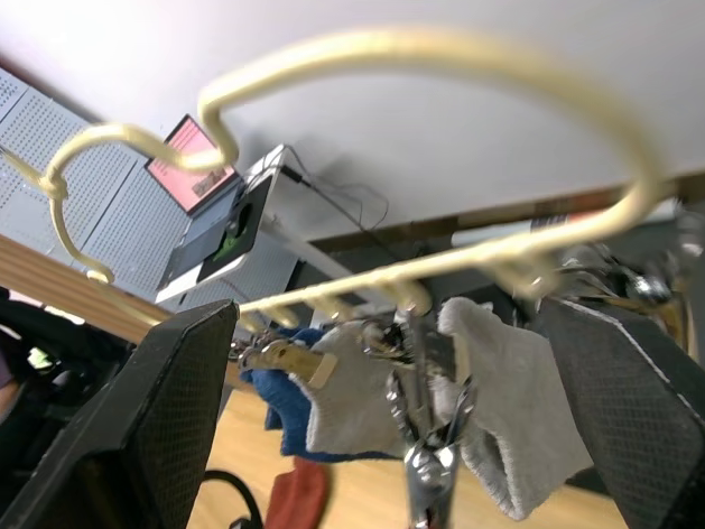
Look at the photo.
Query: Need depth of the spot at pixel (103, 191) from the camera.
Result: From where the picture was taken, the spot at pixel (103, 191) is about 158.7 cm away.
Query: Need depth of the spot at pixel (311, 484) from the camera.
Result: From where the picture was taken, the spot at pixel (311, 484) is about 45.4 cm away.
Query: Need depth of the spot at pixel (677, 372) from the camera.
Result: From where the picture was taken, the spot at pixel (677, 372) is about 6.6 cm away.
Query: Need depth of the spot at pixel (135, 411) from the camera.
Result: From where the picture was taken, the spot at pixel (135, 411) is about 6.1 cm away.
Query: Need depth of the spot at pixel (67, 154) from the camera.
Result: From where the picture was taken, the spot at pixel (67, 154) is about 14.5 cm away.
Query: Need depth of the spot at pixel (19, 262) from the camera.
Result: From where the picture was taken, the spot at pixel (19, 262) is about 43.8 cm away.
